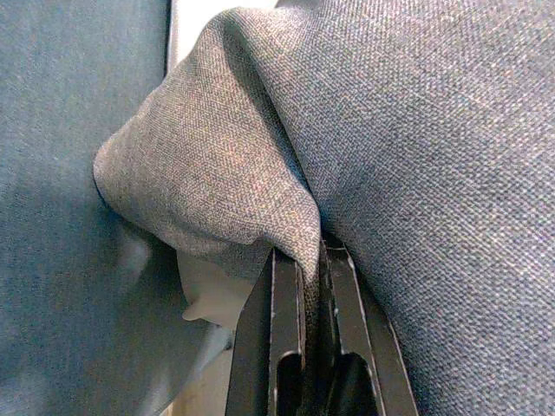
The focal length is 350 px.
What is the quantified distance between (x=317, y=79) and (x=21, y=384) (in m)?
0.16

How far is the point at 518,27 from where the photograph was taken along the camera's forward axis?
7.4cm

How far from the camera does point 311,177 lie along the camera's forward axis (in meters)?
0.10

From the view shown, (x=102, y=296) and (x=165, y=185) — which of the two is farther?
(x=102, y=296)

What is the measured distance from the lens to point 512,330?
6.3 cm

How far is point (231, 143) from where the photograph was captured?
104 mm

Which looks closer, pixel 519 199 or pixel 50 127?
pixel 519 199

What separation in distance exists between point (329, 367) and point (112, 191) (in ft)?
0.44

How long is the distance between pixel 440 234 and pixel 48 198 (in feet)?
0.52

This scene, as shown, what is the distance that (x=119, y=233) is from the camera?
0.20m

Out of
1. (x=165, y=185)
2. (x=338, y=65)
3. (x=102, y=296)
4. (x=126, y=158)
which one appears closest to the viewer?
(x=338, y=65)

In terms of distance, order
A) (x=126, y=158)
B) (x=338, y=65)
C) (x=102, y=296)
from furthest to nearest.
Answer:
(x=102, y=296)
(x=126, y=158)
(x=338, y=65)

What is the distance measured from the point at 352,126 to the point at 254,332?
0.170 feet

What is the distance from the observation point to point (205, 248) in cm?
10.9

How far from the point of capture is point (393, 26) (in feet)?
0.27

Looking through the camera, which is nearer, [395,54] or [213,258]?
[395,54]

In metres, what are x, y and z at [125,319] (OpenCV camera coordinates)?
(-0.092, 0.066, 0.208)

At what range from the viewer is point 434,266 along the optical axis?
0.233ft

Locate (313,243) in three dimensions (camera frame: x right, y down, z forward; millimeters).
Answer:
(8, 9, 87)

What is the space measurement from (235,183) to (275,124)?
0.02 meters

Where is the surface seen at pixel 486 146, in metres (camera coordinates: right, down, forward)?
(0.040, -0.012, 0.069)

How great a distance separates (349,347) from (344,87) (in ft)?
0.19

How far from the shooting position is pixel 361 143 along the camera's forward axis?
0.08 meters
